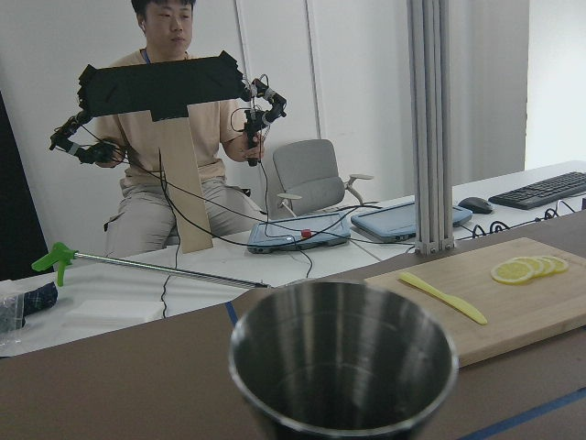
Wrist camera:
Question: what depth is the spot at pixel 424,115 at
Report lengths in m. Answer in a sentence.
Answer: The photo places the spot at pixel 424,115 at a depth of 0.71 m.

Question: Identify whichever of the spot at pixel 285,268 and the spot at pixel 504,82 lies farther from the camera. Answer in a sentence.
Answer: Of the spot at pixel 285,268 and the spot at pixel 504,82, the more distant from the viewpoint is the spot at pixel 504,82.

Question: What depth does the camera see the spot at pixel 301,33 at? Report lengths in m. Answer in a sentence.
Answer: The spot at pixel 301,33 has a depth from the camera of 2.55 m.

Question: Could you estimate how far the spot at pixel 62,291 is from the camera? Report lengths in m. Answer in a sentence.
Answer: Seen from the camera, the spot at pixel 62,291 lies at a depth of 1.13 m.

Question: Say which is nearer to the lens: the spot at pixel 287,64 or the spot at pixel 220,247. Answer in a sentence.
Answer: Between the spot at pixel 287,64 and the spot at pixel 220,247, the lens is nearest to the spot at pixel 220,247.

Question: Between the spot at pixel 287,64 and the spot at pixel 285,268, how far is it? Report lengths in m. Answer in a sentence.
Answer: The straight-line distance between the spot at pixel 285,268 and the spot at pixel 287,64 is 1.82 m.

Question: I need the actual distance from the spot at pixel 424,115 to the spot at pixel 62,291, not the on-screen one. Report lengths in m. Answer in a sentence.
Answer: Measured in 3D, the distance from the spot at pixel 424,115 to the spot at pixel 62,291 is 0.99 m.

